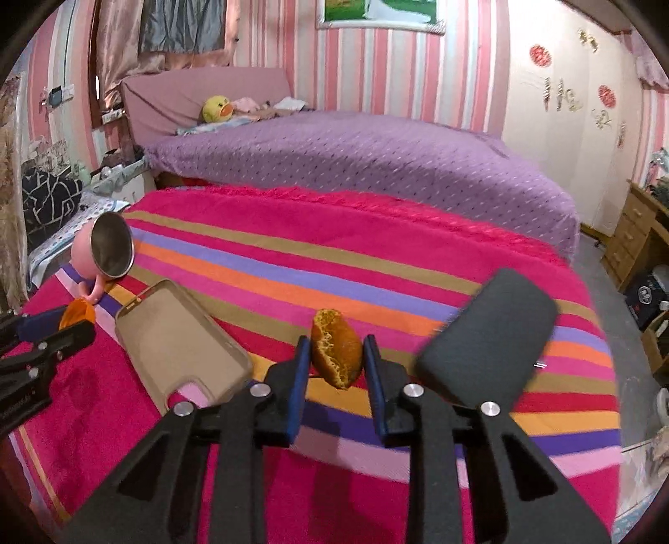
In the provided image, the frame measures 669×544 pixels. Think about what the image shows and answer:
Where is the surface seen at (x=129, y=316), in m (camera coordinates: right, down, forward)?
(-0.191, 0.039, 0.180)

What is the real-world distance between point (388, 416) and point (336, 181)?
86.8cm

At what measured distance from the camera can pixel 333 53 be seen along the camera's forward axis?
77.91 inches

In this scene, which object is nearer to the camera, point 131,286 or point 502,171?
point 131,286

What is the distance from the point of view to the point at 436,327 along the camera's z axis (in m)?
0.186

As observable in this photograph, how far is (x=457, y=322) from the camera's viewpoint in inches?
6.69

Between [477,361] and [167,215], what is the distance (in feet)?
1.318

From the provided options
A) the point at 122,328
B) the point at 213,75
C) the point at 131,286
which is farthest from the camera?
the point at 213,75

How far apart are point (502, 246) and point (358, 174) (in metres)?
0.645

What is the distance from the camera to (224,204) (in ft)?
1.026

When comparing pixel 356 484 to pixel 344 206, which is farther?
pixel 344 206

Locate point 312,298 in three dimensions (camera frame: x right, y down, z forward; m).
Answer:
(-0.018, 0.019, 0.207)

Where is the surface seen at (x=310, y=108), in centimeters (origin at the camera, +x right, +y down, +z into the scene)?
(-27.5, -188.3, 247.1)

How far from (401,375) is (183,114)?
6.504 feet

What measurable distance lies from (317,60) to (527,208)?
8.781 feet

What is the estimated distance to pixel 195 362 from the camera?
159 mm

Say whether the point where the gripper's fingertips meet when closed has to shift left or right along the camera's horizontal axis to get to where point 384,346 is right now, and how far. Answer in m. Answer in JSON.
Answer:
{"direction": "right", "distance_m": 0.033}

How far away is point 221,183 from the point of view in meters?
1.015

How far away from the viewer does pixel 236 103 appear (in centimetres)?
162.4

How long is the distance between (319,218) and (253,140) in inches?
34.76

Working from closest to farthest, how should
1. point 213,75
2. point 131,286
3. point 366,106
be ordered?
point 131,286
point 213,75
point 366,106

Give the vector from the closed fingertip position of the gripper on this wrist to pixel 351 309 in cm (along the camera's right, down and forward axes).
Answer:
(1.2, -0.9, 7.0)

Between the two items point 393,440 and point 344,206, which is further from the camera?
point 344,206

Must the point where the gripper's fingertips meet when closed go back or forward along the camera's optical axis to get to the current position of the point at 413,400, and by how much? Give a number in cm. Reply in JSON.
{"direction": "back", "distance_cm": 6.1}

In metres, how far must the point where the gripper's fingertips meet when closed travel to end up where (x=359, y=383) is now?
0.044

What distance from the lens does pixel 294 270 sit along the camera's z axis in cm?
23.0

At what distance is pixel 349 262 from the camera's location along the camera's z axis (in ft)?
0.776
